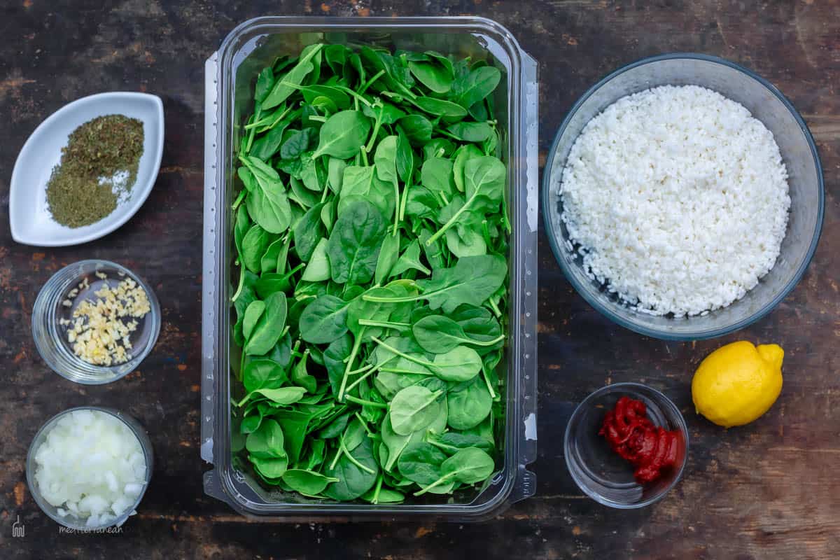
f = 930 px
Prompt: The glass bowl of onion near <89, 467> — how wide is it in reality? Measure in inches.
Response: ~3.6 inches

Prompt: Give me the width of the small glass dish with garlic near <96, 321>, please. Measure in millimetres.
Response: ~90 millimetres

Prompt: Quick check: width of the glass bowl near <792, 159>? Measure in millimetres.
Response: ~192 millimetres

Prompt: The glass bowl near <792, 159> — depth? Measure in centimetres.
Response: ~63.4 centimetres

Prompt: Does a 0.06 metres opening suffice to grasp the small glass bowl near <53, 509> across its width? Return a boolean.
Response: false

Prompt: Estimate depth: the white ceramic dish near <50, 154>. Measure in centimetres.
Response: ~68.1 centimetres

